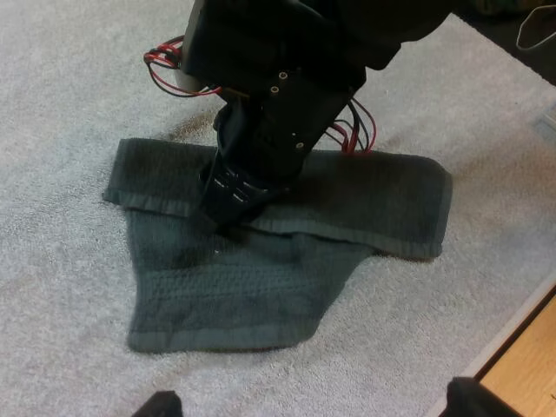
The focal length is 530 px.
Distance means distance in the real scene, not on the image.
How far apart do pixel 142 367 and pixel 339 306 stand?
0.154 m

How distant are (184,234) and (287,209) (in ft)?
0.298

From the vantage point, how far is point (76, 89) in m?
0.493

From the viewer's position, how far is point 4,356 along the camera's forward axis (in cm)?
35.5

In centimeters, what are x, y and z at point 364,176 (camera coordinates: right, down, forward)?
(7.0, -3.8, 49.3)

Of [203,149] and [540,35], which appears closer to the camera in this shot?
[203,149]

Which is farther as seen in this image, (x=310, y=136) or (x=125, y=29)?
(x=125, y=29)

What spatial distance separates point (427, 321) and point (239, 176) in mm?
194

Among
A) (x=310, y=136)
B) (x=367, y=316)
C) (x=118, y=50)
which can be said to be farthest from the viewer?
(x=118, y=50)

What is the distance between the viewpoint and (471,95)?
1.948ft

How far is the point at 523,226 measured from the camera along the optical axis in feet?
1.644

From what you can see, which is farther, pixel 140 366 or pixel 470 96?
pixel 470 96

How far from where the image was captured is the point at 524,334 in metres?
0.435

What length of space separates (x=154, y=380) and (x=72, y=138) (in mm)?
227

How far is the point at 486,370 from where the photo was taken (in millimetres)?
411

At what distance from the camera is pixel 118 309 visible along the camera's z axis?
38.7cm

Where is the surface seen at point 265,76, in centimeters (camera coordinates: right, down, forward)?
(-1.3, -7.8, 29.2)

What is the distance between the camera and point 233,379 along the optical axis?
37.4 cm

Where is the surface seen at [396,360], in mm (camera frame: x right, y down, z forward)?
(82, 108, 403)

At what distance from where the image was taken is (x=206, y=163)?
466 millimetres

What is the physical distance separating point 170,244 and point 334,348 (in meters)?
0.152

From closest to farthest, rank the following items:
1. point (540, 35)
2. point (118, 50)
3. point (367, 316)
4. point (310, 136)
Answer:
point (310, 136) < point (367, 316) < point (118, 50) < point (540, 35)

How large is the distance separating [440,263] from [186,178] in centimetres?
23.2
